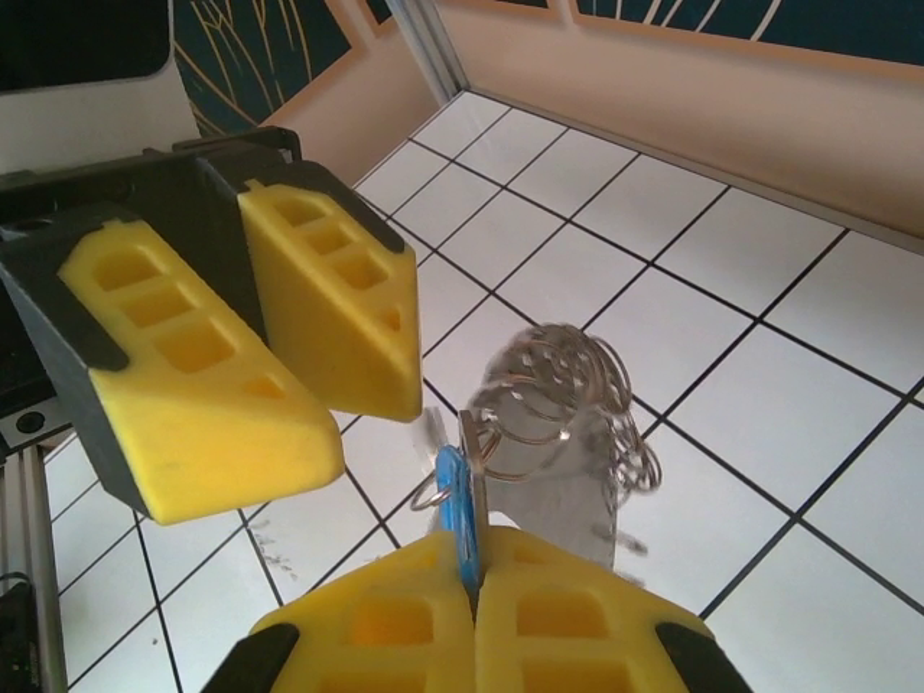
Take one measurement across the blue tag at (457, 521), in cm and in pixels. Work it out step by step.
Actual span ~ 2.0 cm
Opposite edges: (449, 446), (465, 588)
Apparent span = sqrt((465 - 449)**2 + (588 - 446)**2) = 143 px
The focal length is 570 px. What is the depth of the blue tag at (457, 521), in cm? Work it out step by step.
Distance from the camera = focal length * actual span / apparent span = 570 * 2.0 / 143 = 8.0 cm
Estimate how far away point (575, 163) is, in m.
0.575
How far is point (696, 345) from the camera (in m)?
0.413
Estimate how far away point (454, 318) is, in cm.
52.9
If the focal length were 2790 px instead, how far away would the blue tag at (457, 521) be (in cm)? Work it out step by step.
Distance from the camera = focal length * actual span / apparent span = 2790 * 2.0 / 143 = 39.0 cm
